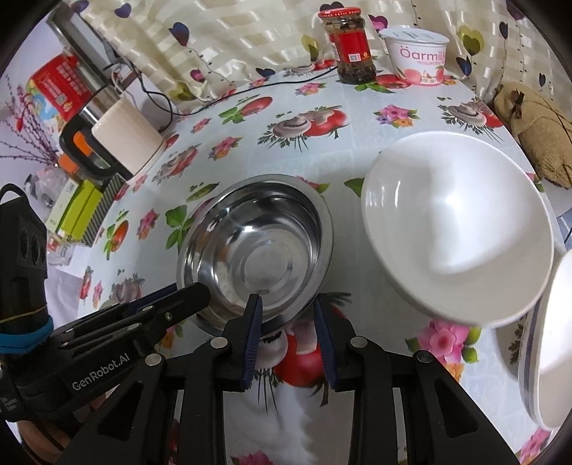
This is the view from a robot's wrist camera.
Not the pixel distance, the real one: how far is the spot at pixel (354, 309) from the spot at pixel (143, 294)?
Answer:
24.6 centimetres
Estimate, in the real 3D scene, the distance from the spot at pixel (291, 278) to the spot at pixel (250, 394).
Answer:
9.8 centimetres
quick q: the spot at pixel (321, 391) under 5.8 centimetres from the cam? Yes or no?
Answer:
no
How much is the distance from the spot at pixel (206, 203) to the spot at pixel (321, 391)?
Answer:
23.3 centimetres
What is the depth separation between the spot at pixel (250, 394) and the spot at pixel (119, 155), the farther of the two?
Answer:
20.9 centimetres
